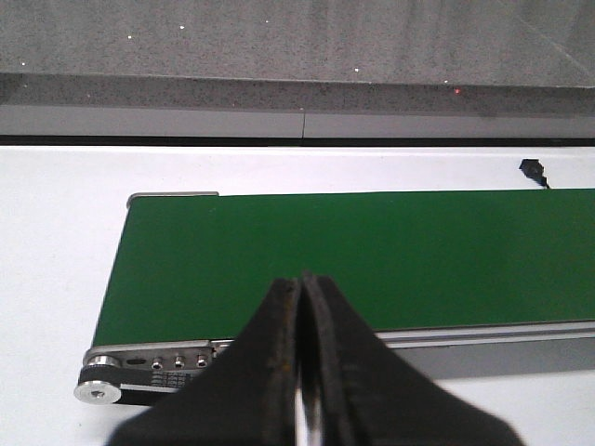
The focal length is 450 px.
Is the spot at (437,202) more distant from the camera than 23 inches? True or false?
False.
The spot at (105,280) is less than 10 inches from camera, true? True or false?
False.
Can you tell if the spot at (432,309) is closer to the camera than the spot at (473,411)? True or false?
False.
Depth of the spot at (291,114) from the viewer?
22.8 inches.
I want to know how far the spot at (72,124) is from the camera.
22.5 inches.
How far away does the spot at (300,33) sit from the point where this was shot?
26.0 inches.
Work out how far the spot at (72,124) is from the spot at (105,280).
9.7 inches.
